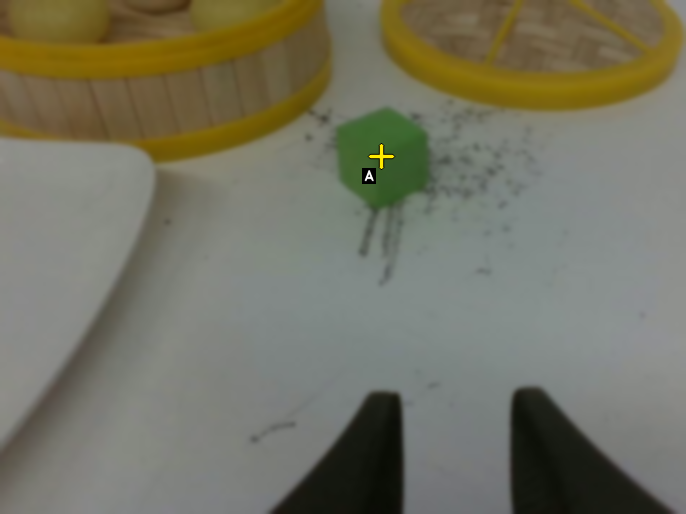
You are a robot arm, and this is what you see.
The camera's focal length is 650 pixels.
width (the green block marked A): 48 millimetres
